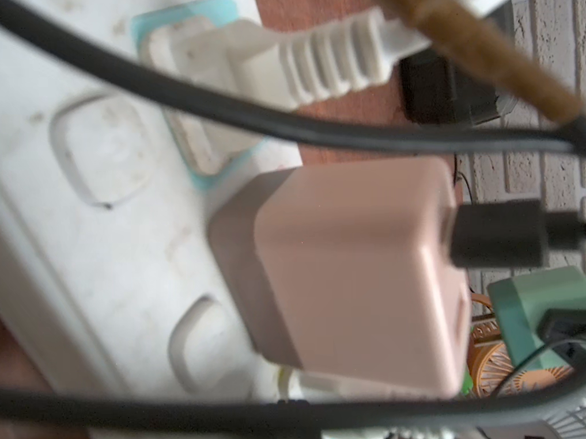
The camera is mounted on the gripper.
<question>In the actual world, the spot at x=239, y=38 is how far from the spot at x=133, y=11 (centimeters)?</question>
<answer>roughly 2cm</answer>
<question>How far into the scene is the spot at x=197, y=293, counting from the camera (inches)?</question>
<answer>roughly 3in</answer>
